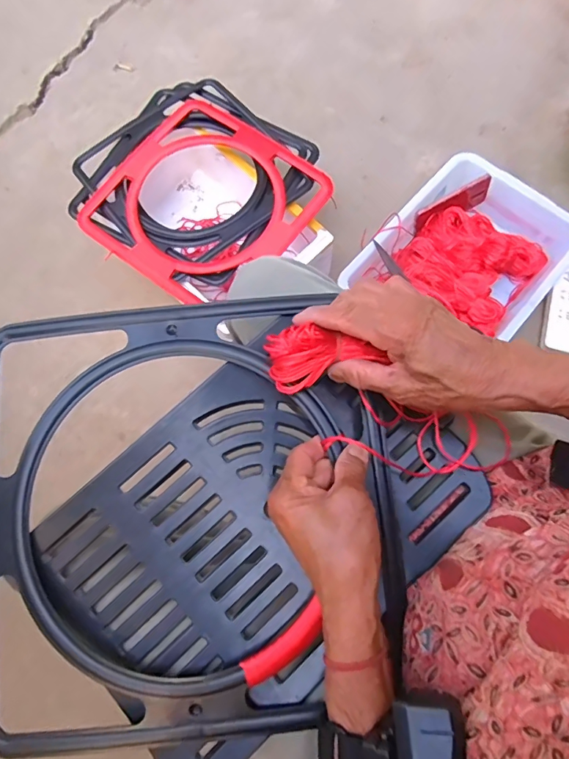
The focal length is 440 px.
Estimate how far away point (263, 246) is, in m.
0.77
